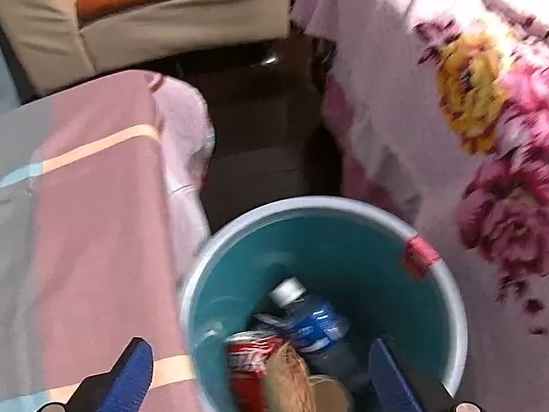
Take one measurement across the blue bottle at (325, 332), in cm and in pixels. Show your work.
Real size ≈ 6.4 cm
Edges: (299, 352), (344, 319)
Size in pixels = √((344 − 299)² + (352 − 319)²) = 56 px
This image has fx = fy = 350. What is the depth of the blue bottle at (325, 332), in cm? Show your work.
Depth = focal length × real size / size in pixels = 350 × 6.4 / 56 = 40.0 cm
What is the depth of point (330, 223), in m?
0.329
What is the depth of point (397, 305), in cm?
34.0
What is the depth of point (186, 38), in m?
0.921
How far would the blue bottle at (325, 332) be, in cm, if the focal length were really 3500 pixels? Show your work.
Depth = focal length × real size / size in pixels = 3500 × 6.4 / 56 = 400.0 cm
